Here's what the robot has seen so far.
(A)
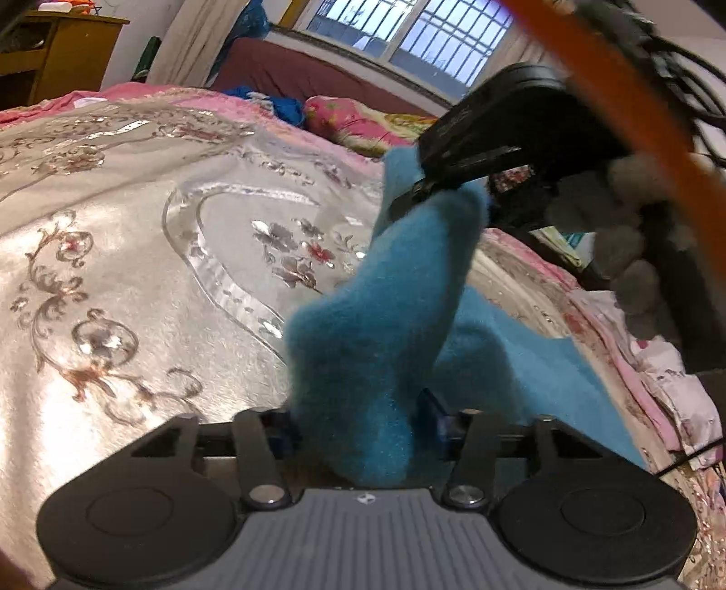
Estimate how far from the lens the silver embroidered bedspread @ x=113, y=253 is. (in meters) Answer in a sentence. The estimated depth of the silver embroidered bedspread @ x=113, y=253 from the camera is 0.185 meters.
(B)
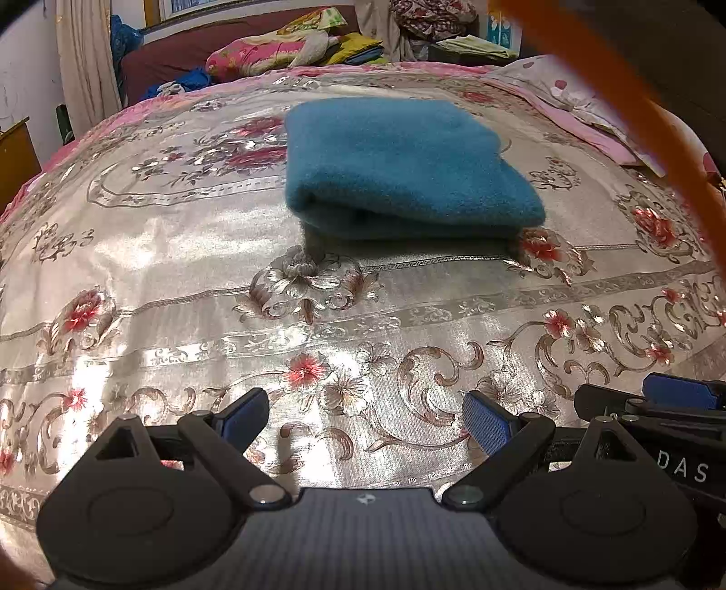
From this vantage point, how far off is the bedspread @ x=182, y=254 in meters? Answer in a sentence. By my estimate, the bedspread @ x=182, y=254 is 0.281 meters from the camera.
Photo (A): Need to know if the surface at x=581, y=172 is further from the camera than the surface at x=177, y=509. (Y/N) Y
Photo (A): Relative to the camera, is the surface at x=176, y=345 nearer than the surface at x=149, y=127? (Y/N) Y
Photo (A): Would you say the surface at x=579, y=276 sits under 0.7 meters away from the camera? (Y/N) N
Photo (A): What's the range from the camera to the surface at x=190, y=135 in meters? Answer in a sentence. The estimated depth of the surface at x=190, y=135 from the camera is 0.473 meters.
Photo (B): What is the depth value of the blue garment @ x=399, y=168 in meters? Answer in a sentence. From the lens, the blue garment @ x=399, y=168 is about 0.259 meters away.
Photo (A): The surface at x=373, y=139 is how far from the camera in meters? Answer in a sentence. From the lens, the surface at x=373, y=139 is about 1.562 meters away.
